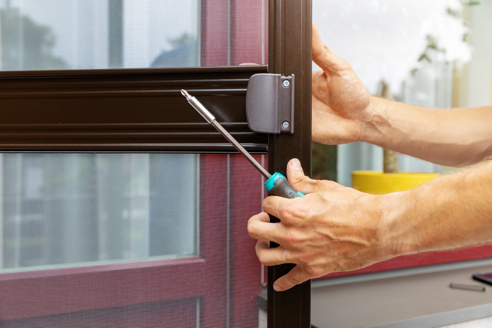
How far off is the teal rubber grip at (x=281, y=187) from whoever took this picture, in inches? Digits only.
16.0
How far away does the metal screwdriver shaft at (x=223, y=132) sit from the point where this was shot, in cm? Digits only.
40.0
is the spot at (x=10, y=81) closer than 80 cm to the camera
yes
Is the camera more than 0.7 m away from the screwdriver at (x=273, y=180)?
no
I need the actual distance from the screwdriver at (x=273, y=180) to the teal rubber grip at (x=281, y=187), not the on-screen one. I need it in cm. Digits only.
1.0
